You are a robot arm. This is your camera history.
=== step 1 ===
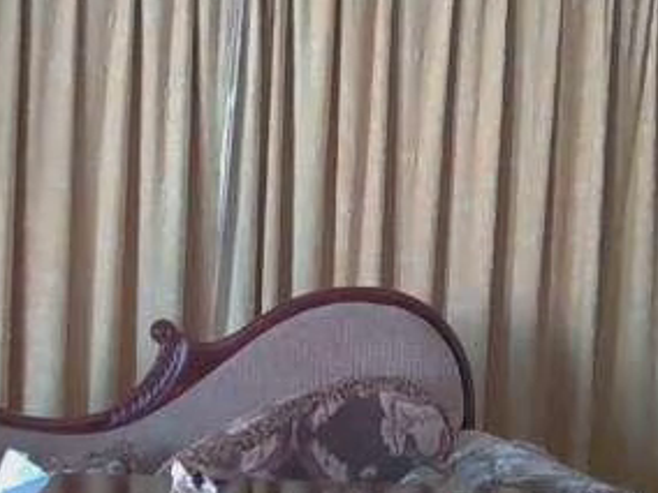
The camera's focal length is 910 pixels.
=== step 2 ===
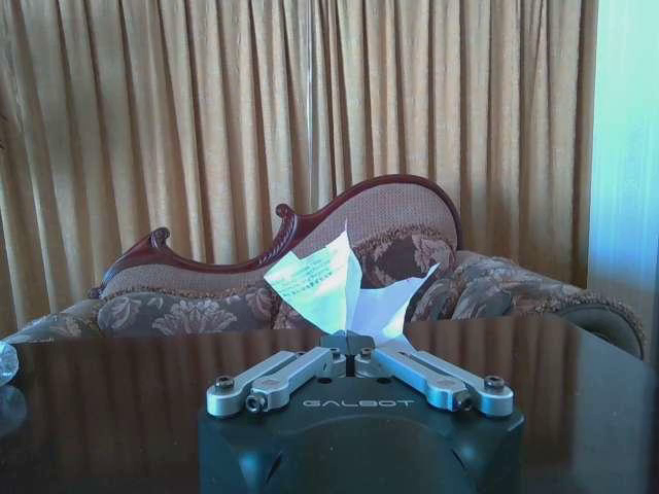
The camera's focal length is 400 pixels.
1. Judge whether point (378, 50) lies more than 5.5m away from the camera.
nope
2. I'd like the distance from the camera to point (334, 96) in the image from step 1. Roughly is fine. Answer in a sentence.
By my estimate, point (334, 96) in the image from step 1 is 3.0m from the camera.
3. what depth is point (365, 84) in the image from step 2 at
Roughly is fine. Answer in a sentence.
By my estimate, point (365, 84) in the image from step 2 is 2.3m from the camera.
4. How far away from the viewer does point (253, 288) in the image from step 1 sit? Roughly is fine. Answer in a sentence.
Looking through the camera, point (253, 288) in the image from step 1 is about 2.9m away.
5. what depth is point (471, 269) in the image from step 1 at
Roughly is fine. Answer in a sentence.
The z-distance from the camera to point (471, 269) in the image from step 1 is 3.0m.
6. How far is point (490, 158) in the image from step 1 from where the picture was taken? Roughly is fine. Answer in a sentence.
The depth of point (490, 158) in the image from step 1 is 3.0m.
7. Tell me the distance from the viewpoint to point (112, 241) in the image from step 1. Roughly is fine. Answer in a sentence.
Point (112, 241) in the image from step 1 is at a depth of 2.8m.
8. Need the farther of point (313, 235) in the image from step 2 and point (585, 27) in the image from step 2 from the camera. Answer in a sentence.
Of point (313, 235) in the image from step 2 and point (585, 27) in the image from step 2, the one farther from the camera is point (585, 27) in the image from step 2.
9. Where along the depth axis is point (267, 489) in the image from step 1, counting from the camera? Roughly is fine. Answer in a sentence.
The distance between the camera and point (267, 489) in the image from step 1 comes out to 1.0m.
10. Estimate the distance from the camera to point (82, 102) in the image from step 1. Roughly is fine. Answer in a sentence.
The distance between the lens and point (82, 102) in the image from step 1 is 2.8m.
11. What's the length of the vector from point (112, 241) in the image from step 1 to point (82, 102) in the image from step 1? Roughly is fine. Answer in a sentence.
The 3D distance between point (112, 241) in the image from step 1 and point (82, 102) in the image from step 1 comes to 0.4m.
